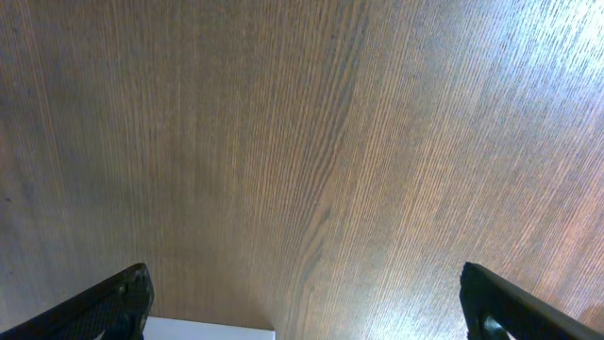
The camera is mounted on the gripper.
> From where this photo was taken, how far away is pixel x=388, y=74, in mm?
The distance between the lens and pixel x=388, y=74 is 244 millimeters.
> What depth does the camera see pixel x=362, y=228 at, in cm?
Looking through the camera, pixel x=362, y=228 is about 29.7 centimeters away.
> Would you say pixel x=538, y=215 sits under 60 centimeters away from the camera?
Yes.
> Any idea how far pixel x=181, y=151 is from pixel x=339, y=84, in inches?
A string stretched from pixel x=181, y=151 to pixel x=339, y=84 would measure 6.2 inches.
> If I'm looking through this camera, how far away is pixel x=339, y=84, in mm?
In camera coordinates, pixel x=339, y=84 has a depth of 251 millimeters.
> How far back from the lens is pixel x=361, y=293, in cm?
From where the picture was taken, pixel x=361, y=293 is about 32.6 centimeters away.
